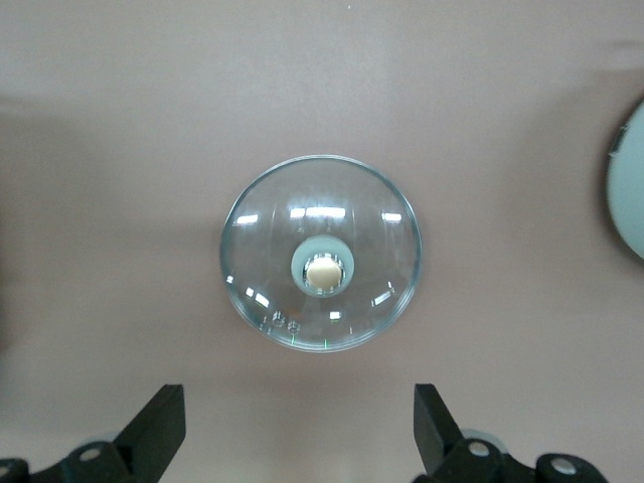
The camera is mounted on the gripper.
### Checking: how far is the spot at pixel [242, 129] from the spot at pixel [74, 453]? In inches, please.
14.7 in.

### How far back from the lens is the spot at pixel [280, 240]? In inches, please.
18.3 in.

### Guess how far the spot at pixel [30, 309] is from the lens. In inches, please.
18.5 in.

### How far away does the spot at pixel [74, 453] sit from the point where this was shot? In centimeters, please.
10.5 cm.

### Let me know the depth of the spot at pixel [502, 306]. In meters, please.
0.503 m.

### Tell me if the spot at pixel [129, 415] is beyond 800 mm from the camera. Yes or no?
No.

